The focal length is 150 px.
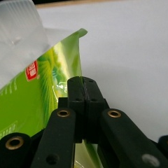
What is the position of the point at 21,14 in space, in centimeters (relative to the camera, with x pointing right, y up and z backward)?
(-13.4, 14.9, -31.1)

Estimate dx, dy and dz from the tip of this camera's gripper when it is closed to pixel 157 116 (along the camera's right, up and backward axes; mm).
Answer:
(81, -28, -56)

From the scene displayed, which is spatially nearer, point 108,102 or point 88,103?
point 88,103

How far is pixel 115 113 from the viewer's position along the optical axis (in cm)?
7.6

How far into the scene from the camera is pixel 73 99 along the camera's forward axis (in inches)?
3.23

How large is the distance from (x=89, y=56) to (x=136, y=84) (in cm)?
9.6

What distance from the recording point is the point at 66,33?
0.330m

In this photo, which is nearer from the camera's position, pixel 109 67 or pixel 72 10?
pixel 109 67

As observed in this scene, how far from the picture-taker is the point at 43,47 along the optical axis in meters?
0.307

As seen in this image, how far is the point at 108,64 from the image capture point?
23.7 cm

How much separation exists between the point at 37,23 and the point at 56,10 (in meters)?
0.153

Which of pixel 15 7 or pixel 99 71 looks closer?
pixel 99 71

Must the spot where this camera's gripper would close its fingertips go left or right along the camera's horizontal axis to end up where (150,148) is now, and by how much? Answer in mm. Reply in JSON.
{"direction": "right", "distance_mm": 26}

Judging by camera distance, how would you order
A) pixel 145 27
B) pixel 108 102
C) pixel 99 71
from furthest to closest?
pixel 145 27 → pixel 99 71 → pixel 108 102

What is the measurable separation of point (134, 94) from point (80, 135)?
127 millimetres

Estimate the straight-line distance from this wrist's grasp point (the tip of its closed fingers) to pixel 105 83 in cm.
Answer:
10.8

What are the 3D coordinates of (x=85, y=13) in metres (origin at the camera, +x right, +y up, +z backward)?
(0.003, 0.168, -0.364)

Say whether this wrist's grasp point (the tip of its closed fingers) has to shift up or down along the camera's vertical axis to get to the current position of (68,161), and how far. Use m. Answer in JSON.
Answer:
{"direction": "down", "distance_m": 0.018}

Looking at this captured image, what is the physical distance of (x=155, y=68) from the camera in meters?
0.210

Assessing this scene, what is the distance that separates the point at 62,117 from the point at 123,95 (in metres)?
0.139

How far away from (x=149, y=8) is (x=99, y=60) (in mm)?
156

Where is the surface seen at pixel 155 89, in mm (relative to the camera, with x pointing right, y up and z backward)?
(84, -7, -190)

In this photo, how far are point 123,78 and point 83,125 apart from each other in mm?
142

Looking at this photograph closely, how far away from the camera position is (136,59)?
0.229 m

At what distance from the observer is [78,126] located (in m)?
0.083

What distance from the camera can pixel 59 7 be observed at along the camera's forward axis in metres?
0.437

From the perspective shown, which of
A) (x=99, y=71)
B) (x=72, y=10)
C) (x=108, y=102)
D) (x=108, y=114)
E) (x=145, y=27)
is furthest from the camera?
(x=72, y=10)
